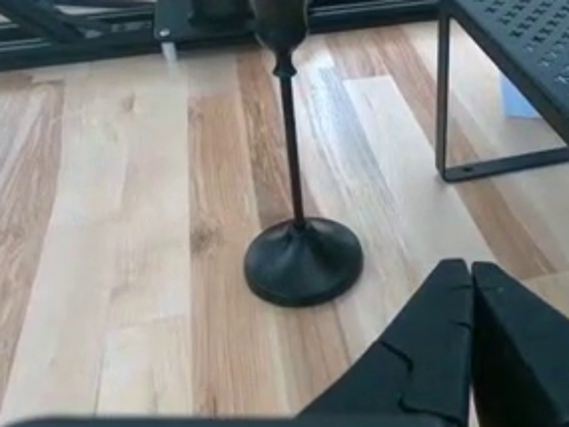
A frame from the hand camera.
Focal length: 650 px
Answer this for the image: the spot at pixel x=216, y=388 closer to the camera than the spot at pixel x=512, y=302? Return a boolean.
False
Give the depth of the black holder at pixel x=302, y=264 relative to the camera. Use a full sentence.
The camera is separated from the black holder at pixel x=302, y=264 by 0.370 metres.
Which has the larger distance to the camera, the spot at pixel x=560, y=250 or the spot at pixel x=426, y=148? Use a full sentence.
Of the spot at pixel x=560, y=250 and the spot at pixel x=426, y=148, the one with the larger depth is the spot at pixel x=426, y=148.
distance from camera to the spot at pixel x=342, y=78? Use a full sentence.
Judging by eye, the spot at pixel x=342, y=78 is 0.567 metres from the camera.
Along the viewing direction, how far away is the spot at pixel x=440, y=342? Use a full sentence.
In this image, the depth of the spot at pixel x=440, y=342 is roughly 0.073 metres.
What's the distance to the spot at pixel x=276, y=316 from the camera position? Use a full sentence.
The spot at pixel x=276, y=316 is at a depth of 0.359 metres.
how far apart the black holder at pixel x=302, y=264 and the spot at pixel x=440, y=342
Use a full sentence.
From the black holder at pixel x=302, y=264 to the spot at pixel x=440, y=342 it is 0.297 metres.
